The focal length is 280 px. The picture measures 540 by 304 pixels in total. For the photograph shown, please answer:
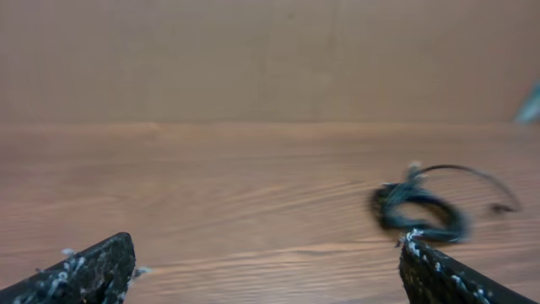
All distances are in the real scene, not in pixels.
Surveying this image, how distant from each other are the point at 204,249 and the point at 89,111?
41.9 cm

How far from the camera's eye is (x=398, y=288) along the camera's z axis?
0.943ft

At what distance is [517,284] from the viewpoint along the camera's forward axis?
1.009 feet

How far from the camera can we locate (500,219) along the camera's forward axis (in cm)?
40.6

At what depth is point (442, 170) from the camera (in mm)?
521

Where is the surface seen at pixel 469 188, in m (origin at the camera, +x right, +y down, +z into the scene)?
(0.346, 0.063, 0.473)

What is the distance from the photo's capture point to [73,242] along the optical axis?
295mm

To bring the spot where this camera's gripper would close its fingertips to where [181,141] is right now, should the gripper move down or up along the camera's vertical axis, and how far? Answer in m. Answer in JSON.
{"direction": "up", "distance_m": 0.055}

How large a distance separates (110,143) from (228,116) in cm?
24.1

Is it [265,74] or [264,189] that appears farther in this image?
[265,74]

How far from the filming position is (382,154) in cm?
55.2

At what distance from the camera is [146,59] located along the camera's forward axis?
1.720ft

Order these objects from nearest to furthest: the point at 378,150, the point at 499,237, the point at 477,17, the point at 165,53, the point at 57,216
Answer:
the point at 57,216, the point at 499,237, the point at 165,53, the point at 378,150, the point at 477,17

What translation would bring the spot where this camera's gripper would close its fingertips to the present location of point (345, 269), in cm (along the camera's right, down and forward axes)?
(8.3, 9.5, 20.6)

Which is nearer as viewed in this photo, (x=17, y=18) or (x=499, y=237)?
(x=499, y=237)

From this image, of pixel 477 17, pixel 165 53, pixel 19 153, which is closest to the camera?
pixel 19 153

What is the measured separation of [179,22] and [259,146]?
27.5cm

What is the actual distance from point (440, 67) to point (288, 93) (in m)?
0.41

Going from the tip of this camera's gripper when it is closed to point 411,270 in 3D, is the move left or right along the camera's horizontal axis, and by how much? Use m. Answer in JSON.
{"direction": "right", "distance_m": 0.047}

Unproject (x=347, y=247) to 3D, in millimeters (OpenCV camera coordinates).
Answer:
(92, 115, 329)

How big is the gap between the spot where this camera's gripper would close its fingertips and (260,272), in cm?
21.4

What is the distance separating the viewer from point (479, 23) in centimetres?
66.2

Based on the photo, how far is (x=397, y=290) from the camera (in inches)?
11.19

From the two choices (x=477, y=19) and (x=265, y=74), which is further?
(x=477, y=19)

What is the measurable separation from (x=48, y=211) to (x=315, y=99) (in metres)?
0.54

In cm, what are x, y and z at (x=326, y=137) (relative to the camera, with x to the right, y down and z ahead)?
(12.0, -3.3, 59.9)

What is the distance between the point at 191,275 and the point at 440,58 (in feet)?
2.44
